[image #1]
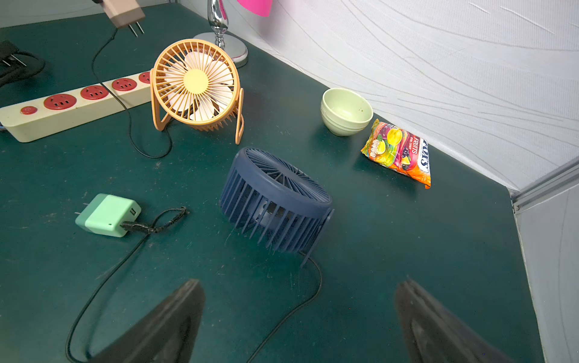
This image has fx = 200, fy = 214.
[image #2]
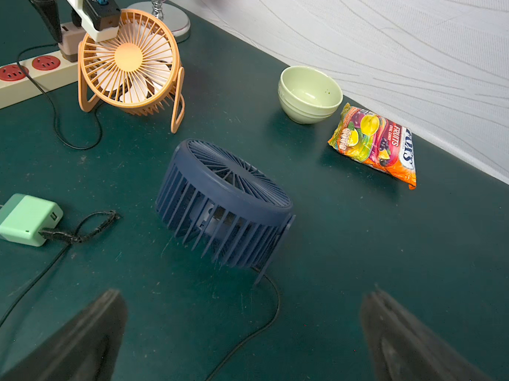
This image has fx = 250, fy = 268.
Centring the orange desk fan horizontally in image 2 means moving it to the right.
